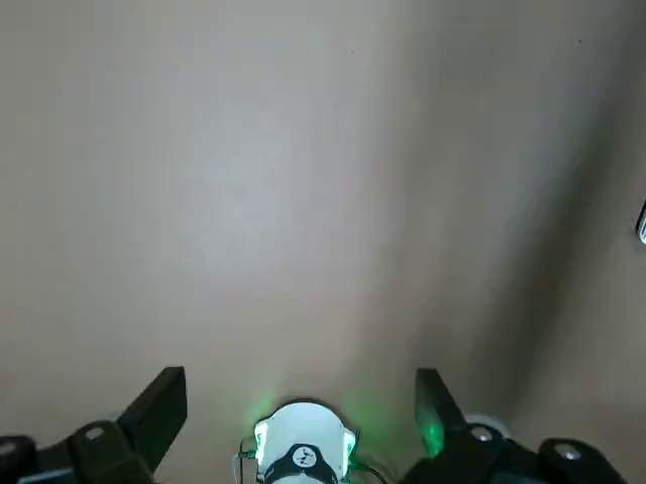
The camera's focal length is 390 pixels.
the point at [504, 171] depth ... 57cm
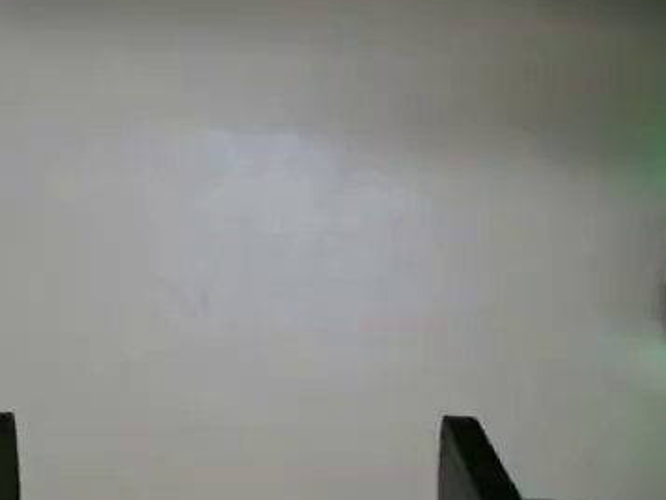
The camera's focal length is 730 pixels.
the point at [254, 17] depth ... 49cm
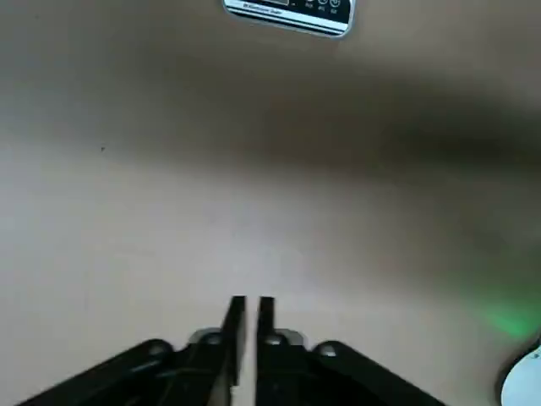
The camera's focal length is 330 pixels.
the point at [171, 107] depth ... 37cm
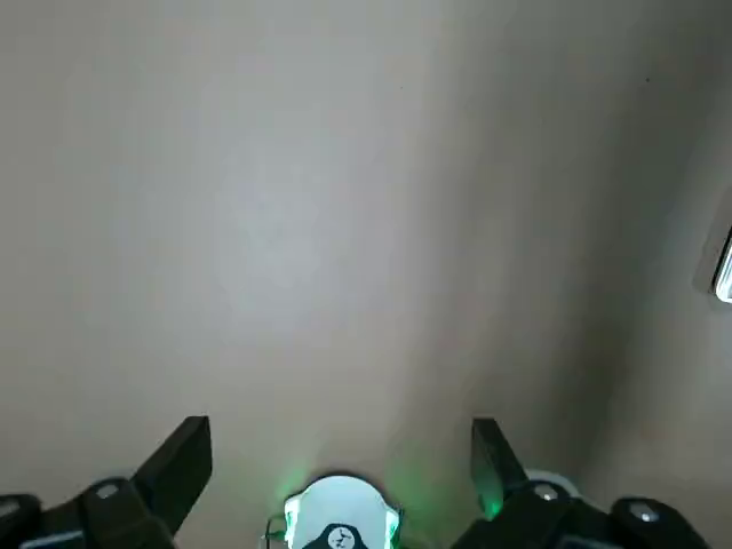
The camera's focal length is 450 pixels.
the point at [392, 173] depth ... 58cm
